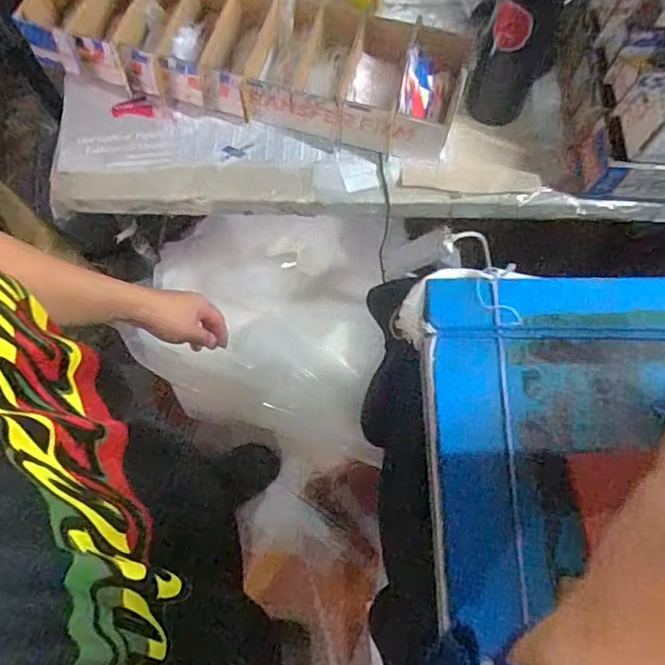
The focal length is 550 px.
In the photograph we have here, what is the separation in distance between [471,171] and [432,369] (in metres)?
0.425

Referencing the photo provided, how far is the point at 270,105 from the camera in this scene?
2.426 feet

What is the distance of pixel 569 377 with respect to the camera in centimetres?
42.3

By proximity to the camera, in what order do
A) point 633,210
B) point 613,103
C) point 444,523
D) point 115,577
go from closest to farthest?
1. point 115,577
2. point 444,523
3. point 613,103
4. point 633,210

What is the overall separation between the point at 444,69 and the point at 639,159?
277mm

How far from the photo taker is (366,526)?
4.283ft

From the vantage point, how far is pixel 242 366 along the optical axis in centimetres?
112.6

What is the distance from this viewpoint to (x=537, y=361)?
1.398 ft

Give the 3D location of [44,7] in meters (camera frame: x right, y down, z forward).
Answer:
(-0.417, -0.471, 0.760)

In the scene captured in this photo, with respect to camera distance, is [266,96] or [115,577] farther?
[266,96]

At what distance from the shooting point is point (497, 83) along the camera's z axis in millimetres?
840

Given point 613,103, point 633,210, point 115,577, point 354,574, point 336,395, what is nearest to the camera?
point 115,577

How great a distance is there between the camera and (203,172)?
747mm

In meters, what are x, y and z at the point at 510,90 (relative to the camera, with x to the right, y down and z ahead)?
(0.272, -0.369, 0.831)

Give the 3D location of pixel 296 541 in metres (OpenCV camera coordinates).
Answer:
(-0.086, 0.490, 1.317)

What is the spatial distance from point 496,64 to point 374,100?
0.215 meters

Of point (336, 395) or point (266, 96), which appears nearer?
point (266, 96)

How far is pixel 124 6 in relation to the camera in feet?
2.632

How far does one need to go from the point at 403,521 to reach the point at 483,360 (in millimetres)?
511

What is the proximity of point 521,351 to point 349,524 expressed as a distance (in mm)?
991

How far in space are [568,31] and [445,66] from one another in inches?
6.77

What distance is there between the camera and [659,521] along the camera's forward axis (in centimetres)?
24.9

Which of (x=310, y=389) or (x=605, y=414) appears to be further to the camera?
(x=310, y=389)
